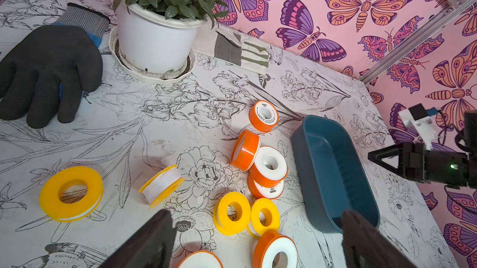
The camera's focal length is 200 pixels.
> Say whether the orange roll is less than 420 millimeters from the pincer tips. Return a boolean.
True
